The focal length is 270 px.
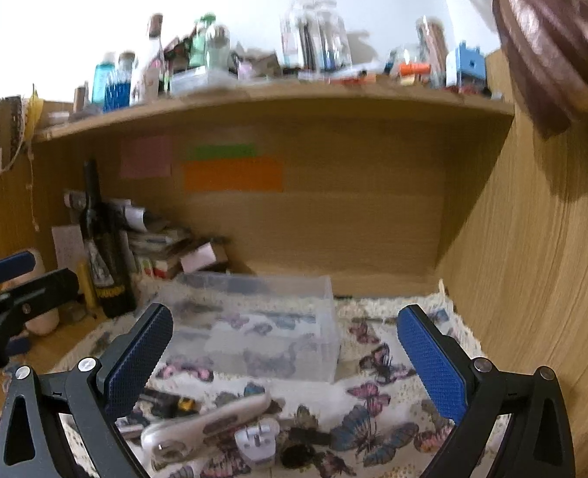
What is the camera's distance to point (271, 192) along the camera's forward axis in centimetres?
50.0

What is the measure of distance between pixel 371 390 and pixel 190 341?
0.23 meters

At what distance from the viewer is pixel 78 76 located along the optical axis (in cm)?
45.9

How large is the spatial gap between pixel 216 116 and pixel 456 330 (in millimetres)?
501

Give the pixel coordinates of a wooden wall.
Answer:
(551,270)

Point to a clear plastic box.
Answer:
(255, 323)

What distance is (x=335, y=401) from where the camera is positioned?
274 mm

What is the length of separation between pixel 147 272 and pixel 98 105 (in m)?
0.32

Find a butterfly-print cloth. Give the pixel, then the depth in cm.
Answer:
(378, 418), 24.2 cm

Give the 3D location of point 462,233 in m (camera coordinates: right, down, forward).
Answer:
(0.280, -0.007, 0.383)

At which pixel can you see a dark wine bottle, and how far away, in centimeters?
(101,245), 36.5 centimeters

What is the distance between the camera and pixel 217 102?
10.08 inches

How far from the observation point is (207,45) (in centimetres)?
33.2

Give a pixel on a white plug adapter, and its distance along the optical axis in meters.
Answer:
(258, 440), 0.196 meters

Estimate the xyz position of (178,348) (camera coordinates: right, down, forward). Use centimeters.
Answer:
(-14.7, 14.1, 30.2)

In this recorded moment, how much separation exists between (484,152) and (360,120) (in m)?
0.23

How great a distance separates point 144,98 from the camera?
291mm

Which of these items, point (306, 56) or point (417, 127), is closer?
point (306, 56)

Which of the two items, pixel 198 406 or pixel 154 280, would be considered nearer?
pixel 198 406

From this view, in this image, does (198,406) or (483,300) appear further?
(483,300)

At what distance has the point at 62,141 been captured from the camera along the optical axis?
0.38 meters

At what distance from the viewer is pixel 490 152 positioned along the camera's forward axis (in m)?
0.28
